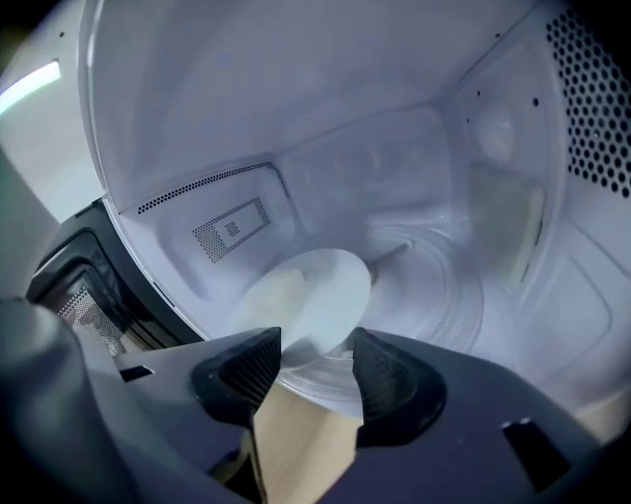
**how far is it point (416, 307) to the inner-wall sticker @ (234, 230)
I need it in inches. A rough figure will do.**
Roughly 10 inches in a straight line.

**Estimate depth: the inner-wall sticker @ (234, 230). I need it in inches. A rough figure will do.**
9 inches, roughly.

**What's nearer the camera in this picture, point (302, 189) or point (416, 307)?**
Point (416, 307) is in front.

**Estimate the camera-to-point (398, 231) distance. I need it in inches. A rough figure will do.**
Roughly 9 inches.

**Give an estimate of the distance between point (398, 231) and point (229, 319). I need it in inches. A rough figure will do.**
I'd say 11 inches.

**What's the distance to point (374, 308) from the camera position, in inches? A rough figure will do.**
About 5 inches.

